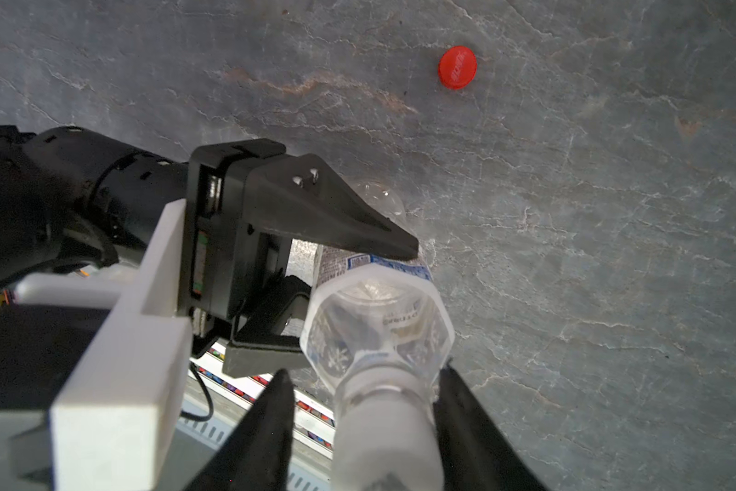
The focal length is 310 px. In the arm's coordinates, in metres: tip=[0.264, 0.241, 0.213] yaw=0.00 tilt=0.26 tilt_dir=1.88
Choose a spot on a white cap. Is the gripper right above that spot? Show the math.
White cap: pixel (383, 446)
Where the gripper would land: (365, 390)
Gap right in the picture ≈ 0.006 m
Gap up in the picture ≈ 0.005 m, ignoring height (the point only appears below the landing spot because of the viewpoint)
Picture right, in the arm's axes = (cos(yaw), sin(yaw)) = (cos(0.00), sin(0.00)) = (1.000, 0.000)
Picture up, in the arm's axes = (-sin(yaw), cos(yaw)) = (0.000, 1.000)
Move = gap right × picture right + gap up × picture up = 0.006 × (1.000, 0.000) + 0.005 × (0.000, 1.000) = (0.006, 0.005) m
Target = tip + move = (0.264, 0.241) + (0.006, 0.005) = (0.270, 0.246) m
Distance to move = √(0.006² + 0.005²) = 0.008 m
Lined up (within 0.02 m)? 0.008 < 0.02, so yes
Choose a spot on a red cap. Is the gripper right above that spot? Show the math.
Red cap: pixel (458, 66)
Where the gripper would land: (365, 390)
Gap right in the picture ≈ 0.058 m
Gap up in the picture ≈ 0.123 m
Picture right, in the arm's axes = (cos(yaw), sin(yaw)) = (cos(0.00), sin(0.00)) = (1.000, 0.000)
Picture up, in the arm's axes = (-sin(yaw), cos(yaw)) = (0.000, 1.000)
Move = gap right × picture right + gap up × picture up = 0.058 × (1.000, 0.000) + 0.123 × (0.000, 1.000) = (0.058, 0.123) m
Target = tip + move = (0.264, 0.241) + (0.058, 0.123) = (0.322, 0.364) m
Distance to move = √(0.058² + 0.123²) = 0.136 m
Lined up (within 0.02 m)? 0.136 ≥ 0.02, so no
